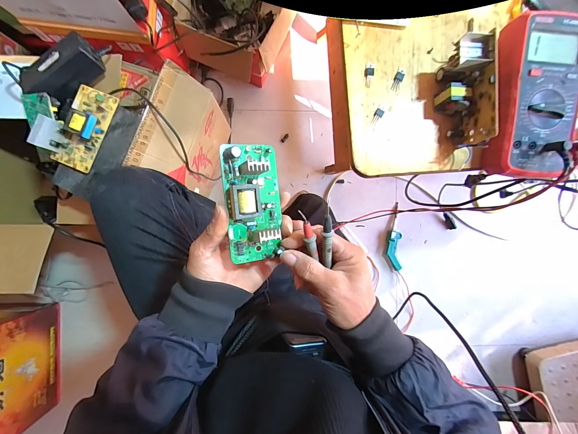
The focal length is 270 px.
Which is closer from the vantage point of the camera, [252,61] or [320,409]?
[320,409]

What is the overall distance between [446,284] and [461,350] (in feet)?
0.753

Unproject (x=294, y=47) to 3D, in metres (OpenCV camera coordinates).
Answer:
(0.018, -0.571, 0.899)

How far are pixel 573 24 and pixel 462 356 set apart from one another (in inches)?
37.34

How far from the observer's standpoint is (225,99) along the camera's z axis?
875 mm

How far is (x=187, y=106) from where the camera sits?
0.560 m

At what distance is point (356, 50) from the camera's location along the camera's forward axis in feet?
1.127

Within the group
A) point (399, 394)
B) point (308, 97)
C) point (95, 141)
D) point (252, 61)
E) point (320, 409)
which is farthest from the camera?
point (308, 97)

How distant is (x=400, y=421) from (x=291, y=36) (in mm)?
1040

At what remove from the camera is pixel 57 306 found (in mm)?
849

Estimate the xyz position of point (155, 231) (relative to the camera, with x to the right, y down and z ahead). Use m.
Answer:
(-0.219, 0.024, 0.439)

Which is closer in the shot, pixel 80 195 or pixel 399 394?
pixel 399 394

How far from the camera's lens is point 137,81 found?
1.880 ft

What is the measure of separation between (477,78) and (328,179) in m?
0.589

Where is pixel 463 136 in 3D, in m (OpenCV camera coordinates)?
(0.217, -0.099, 0.331)

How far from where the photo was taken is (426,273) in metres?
0.892

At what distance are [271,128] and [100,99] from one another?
19.31 inches

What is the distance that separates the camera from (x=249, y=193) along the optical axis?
275 millimetres

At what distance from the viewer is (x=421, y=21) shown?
343mm

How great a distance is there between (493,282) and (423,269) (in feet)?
0.768

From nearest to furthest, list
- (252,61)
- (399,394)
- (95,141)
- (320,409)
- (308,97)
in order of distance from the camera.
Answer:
(320,409)
(399,394)
(95,141)
(252,61)
(308,97)

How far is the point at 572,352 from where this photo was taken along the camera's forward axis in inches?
33.91

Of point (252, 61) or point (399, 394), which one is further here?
point (252, 61)
